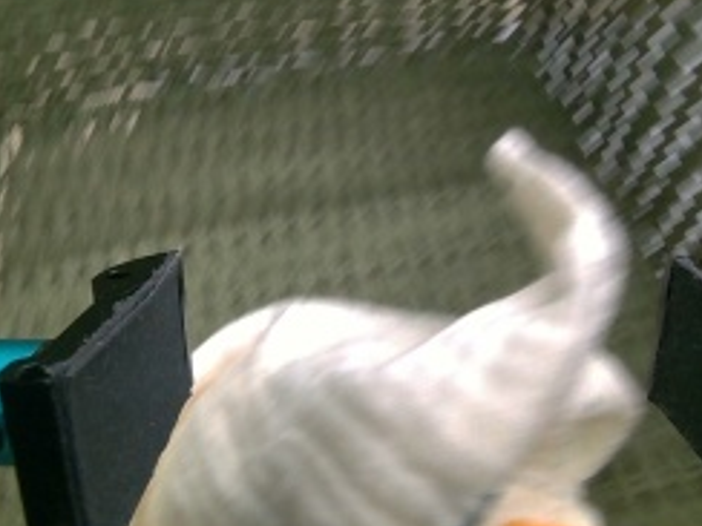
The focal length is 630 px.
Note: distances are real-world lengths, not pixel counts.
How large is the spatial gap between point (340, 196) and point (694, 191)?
5.26 inches

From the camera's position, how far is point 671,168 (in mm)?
230

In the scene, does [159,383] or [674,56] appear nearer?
[159,383]

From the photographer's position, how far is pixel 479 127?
282mm

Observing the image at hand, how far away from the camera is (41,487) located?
0.07 metres

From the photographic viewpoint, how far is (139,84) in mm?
282

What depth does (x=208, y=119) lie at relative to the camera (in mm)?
284

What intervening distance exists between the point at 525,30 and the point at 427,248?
134 millimetres

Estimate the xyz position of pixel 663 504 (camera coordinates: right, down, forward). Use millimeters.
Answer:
(99, 77, 195)

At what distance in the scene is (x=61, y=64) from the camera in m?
0.27

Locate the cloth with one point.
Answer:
(384,475)

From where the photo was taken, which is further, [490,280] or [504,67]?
[504,67]

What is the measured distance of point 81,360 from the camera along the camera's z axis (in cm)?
6.9

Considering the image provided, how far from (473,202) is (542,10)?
104 mm

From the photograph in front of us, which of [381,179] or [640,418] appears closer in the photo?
[640,418]

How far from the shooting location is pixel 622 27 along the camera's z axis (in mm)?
240

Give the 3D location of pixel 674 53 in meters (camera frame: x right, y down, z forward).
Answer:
(0.115, -0.074, 0.218)

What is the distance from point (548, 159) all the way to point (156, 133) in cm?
17.4
